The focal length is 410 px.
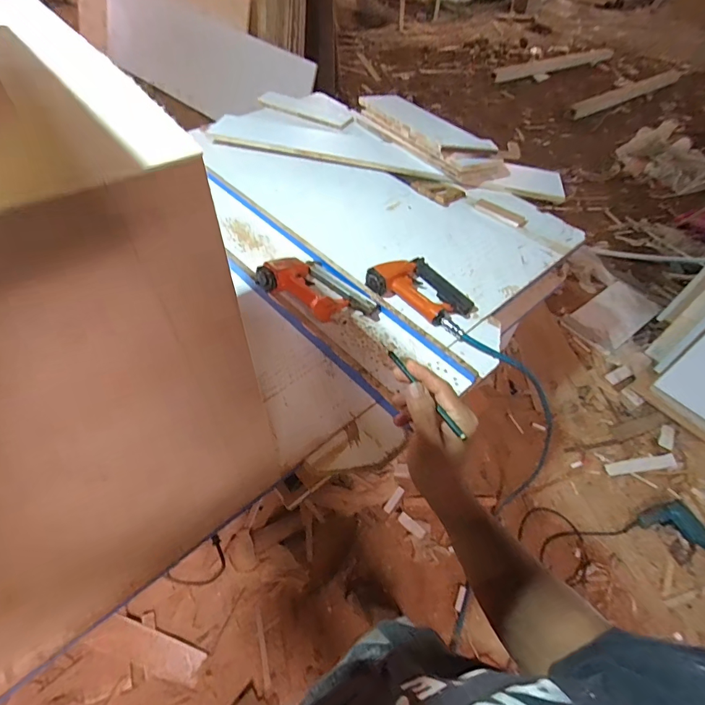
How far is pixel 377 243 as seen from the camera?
3.658ft

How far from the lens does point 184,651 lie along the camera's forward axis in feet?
3.667

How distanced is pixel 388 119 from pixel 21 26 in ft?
3.841

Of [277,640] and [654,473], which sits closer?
[277,640]

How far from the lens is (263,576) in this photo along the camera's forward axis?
4.035 feet

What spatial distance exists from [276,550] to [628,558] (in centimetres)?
113.3

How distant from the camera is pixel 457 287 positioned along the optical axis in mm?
956

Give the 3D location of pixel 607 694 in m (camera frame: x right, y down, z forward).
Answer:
(0.142, 0.191, 0.227)

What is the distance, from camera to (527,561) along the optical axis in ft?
1.327

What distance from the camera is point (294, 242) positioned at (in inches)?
39.74

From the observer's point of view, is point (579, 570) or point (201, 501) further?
point (579, 570)

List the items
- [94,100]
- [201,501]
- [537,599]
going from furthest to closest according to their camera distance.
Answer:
[201,501] → [537,599] → [94,100]

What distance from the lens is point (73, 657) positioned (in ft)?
3.487

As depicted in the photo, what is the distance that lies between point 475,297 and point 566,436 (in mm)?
914

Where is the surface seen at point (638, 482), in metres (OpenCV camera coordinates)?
(1.022, 0.463, 1.456)

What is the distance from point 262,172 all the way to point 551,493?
4.704 ft

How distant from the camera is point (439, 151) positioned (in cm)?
119.6

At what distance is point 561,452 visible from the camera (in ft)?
4.975

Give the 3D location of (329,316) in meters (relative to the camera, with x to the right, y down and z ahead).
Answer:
(-0.045, -0.073, 0.821)

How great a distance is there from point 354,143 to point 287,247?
2.269ft

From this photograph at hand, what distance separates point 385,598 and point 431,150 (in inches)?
53.83

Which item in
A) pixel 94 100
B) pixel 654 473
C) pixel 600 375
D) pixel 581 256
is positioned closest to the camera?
pixel 94 100
